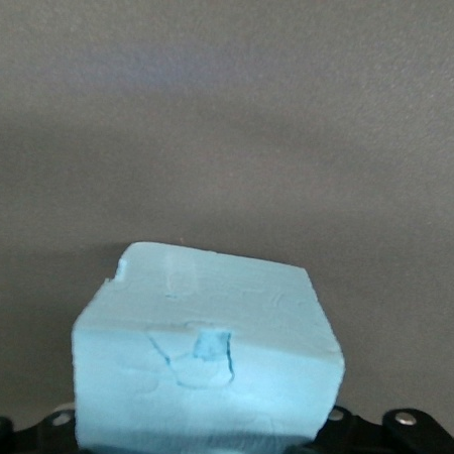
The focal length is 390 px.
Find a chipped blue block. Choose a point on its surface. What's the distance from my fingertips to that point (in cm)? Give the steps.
Where the fingertips would meet: pixel (208, 394), depth: about 16.4 cm
Chipped blue block: pixel (208, 362), depth: about 9.0 cm
Forward = object depth - fingertip depth = 9.0 - 16.4 = -7.4 cm
Right of the fingertips: about 0.5 cm
Down from the fingertips: about -3.5 cm
Straight-line distance = sqrt(forward^2 + right^2 + down^2) = sqrt((-7.4)^2 + 0.5^2 + (-3.5)^2) = 8.2 cm
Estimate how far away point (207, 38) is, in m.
0.117
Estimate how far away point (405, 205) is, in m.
0.135
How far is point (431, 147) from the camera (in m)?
0.130
